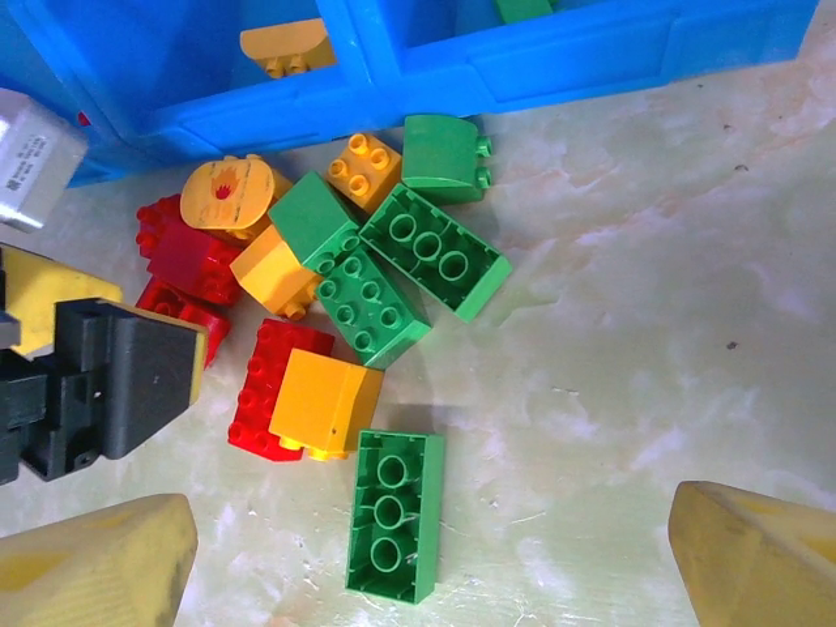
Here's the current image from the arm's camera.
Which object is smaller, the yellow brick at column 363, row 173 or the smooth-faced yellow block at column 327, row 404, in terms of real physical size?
The yellow brick.

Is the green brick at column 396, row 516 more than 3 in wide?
No.

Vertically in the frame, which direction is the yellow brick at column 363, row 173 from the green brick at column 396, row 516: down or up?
Up.

